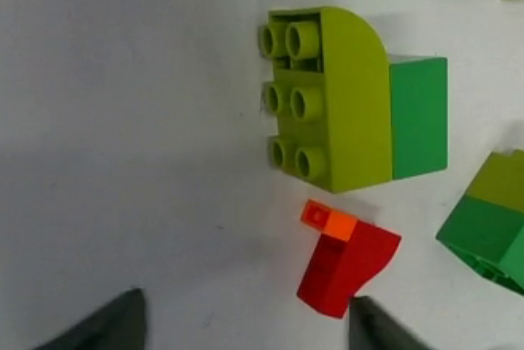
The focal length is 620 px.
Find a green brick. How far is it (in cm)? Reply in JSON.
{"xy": [418, 80], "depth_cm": 16.7}
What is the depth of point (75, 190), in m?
0.17
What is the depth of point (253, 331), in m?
0.20
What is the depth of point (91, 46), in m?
0.16
